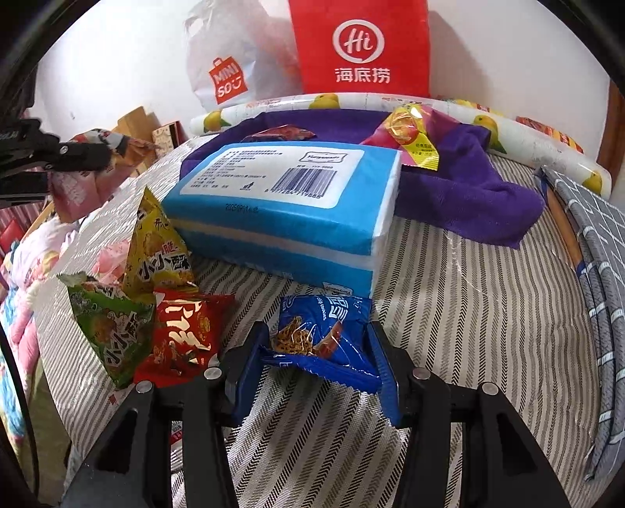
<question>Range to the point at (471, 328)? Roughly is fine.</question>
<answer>about 5 in</answer>
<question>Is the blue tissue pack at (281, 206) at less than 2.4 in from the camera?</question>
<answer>nope</answer>
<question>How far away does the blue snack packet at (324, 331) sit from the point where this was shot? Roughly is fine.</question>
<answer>about 4 in</answer>
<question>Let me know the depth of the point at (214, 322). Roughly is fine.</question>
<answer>about 5 in</answer>
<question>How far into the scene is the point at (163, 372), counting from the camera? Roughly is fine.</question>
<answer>about 4 in</answer>
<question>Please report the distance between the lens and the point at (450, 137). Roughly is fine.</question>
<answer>about 10 in</answer>
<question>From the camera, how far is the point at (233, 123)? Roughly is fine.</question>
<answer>about 16 in</answer>
